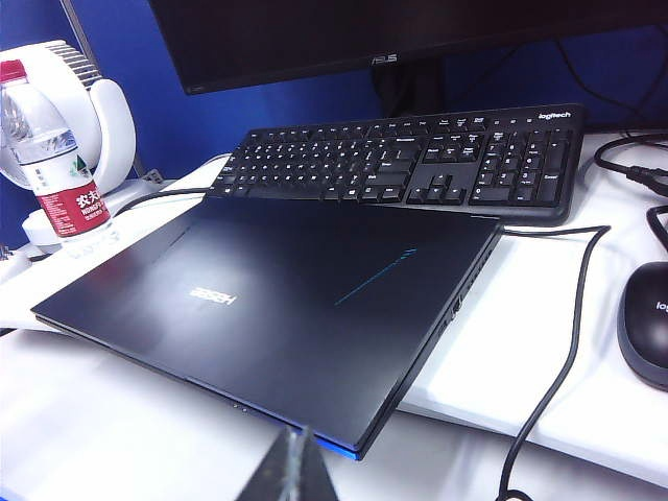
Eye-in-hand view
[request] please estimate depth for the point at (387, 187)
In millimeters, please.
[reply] Maybe 503 millimeters.
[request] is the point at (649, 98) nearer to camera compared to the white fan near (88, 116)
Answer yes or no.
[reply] Yes
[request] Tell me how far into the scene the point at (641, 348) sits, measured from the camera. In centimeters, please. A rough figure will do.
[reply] 25 centimeters or so.
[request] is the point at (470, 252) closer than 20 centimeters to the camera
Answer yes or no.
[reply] No
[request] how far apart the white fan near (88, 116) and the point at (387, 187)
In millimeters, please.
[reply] Somewhere around 491 millimeters.
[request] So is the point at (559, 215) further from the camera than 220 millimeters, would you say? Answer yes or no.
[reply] Yes
